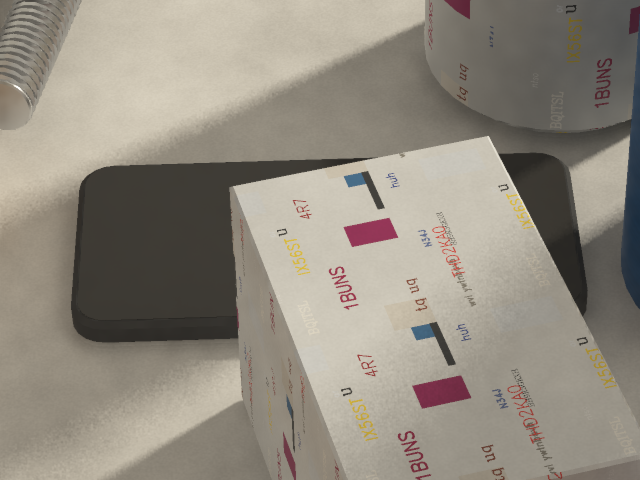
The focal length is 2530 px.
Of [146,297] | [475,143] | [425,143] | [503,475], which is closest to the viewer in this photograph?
[503,475]

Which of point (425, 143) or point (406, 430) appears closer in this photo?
point (406, 430)

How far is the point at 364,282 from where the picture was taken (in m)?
0.612

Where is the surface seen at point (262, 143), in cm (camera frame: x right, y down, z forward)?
(-1.8, -2.9, 77.2)

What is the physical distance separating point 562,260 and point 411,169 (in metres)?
0.091

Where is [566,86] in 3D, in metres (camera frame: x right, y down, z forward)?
(0.073, -0.046, 0.753)

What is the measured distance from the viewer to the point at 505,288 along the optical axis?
609 millimetres

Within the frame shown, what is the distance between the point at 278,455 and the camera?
649 mm

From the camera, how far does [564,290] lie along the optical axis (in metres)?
0.608

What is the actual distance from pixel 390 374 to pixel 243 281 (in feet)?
0.239

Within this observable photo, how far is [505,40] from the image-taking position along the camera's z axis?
747 millimetres

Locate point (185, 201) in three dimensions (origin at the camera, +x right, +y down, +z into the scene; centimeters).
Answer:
(-3.9, -1.1, 74.0)

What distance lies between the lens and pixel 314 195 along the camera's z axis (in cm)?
63.6

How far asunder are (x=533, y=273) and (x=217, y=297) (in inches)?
4.96

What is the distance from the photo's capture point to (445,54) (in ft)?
2.531

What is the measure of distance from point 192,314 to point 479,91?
0.403 feet

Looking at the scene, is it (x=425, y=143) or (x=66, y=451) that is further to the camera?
(x=425, y=143)

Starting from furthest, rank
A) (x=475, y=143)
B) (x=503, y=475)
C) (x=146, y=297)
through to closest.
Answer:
(x=146, y=297) > (x=475, y=143) > (x=503, y=475)

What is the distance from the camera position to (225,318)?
70.4 centimetres

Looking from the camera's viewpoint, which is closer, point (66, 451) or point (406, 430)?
point (406, 430)

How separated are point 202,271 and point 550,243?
0.327 feet

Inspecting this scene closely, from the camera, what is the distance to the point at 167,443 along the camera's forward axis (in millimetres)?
680

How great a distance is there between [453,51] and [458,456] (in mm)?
224
